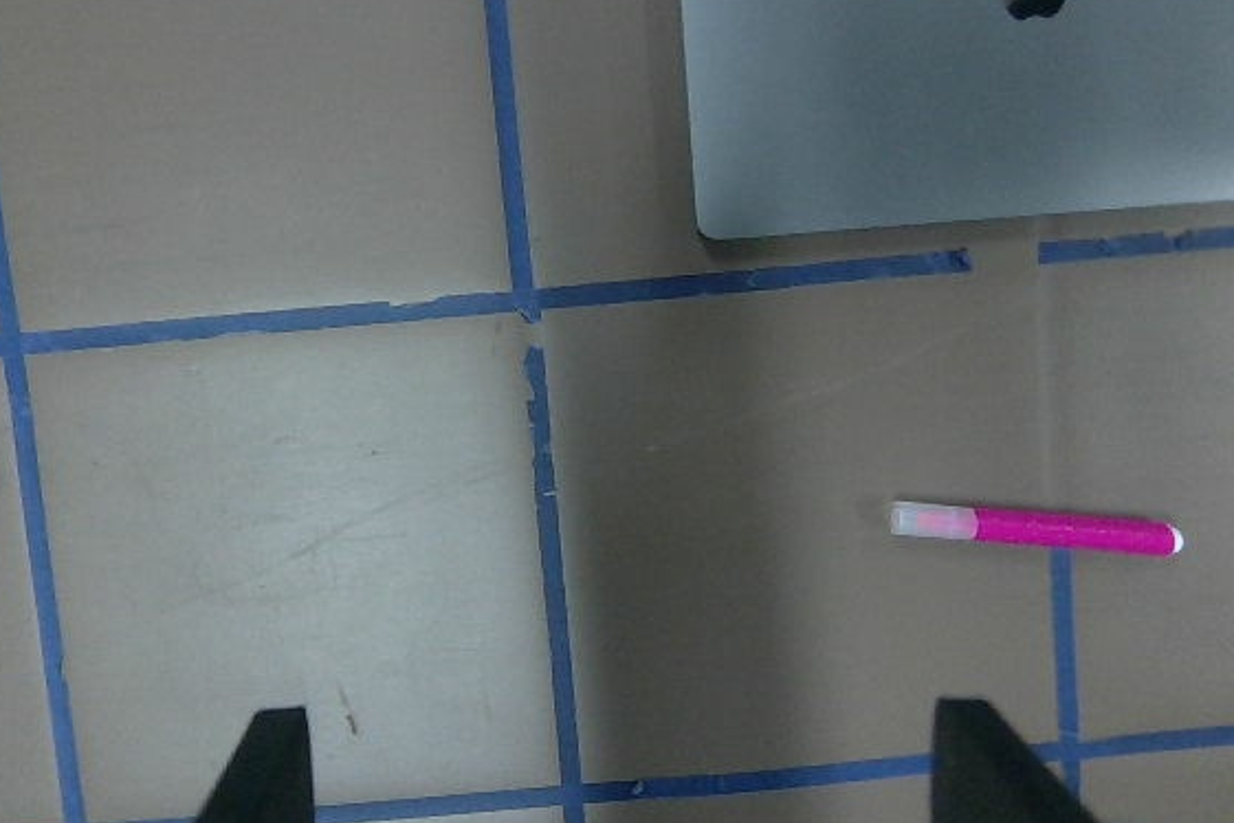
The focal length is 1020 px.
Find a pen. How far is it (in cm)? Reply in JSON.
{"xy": [1037, 527], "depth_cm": 47.7}
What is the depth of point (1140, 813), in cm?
49.9
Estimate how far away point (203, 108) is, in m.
0.469
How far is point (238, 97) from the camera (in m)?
0.469
